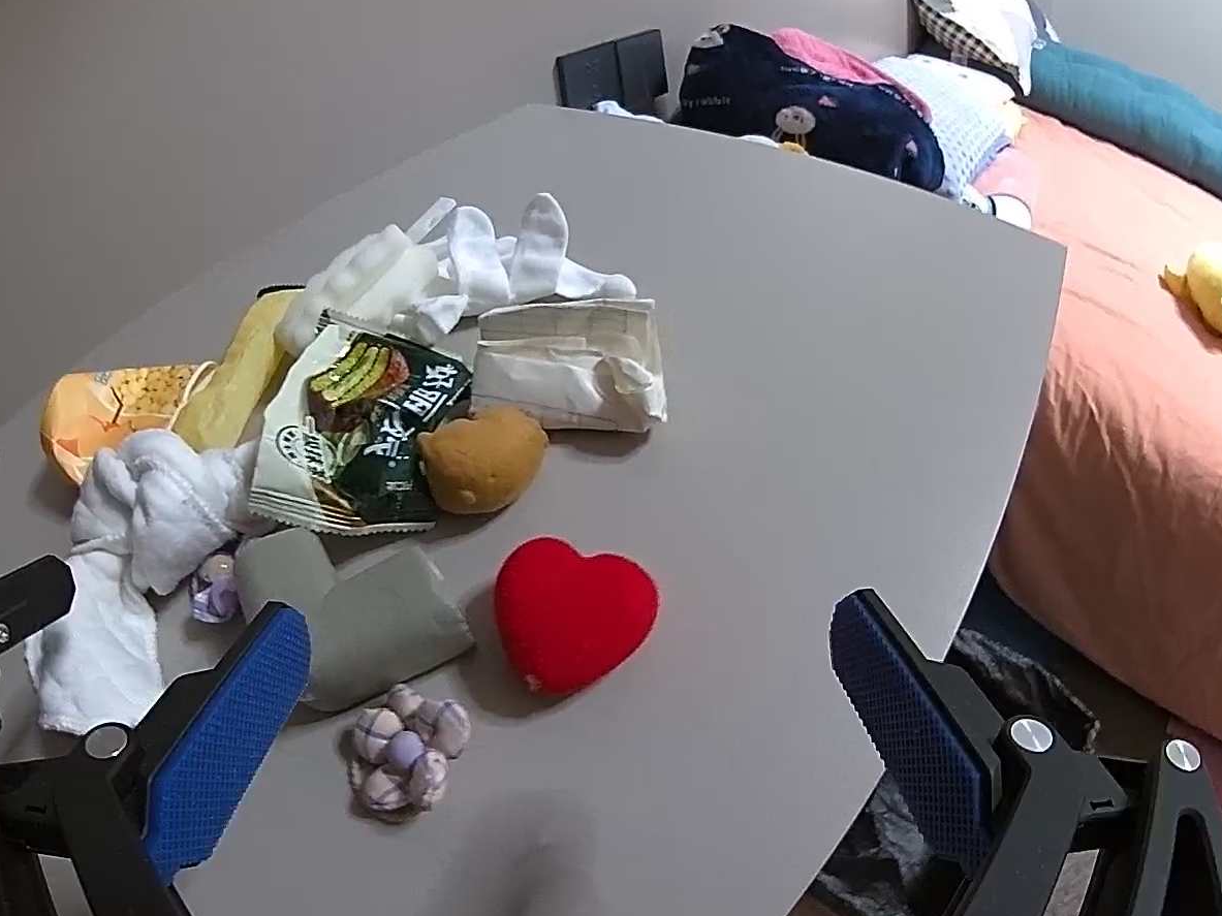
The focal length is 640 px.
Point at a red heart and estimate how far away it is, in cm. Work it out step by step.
Pixel: (570, 613)
Opposite edges: (493, 601), (643, 641)
Apparent span = √((643 − 493)² + (641 − 601)²) = 155 px
Physical span ≈ 4.4 cm
Depth = focal length × physical span / apparent span = 640 × 4.4 / 155 = 18.2 cm
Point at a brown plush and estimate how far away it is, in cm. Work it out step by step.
Pixel: (478, 464)
Opposite edges: (429, 481), (548, 441)
Apparent span = √((548 − 429)² + (481 − 441)²) = 126 px
Physical span ≈ 4.3 cm
Depth = focal length × physical span / apparent span = 640 × 4.3 / 126 = 21.8 cm
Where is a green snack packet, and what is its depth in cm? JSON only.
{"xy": [352, 408], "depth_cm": 23.5}
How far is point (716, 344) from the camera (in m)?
0.28
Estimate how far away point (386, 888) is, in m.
0.14
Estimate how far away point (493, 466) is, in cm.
20.8
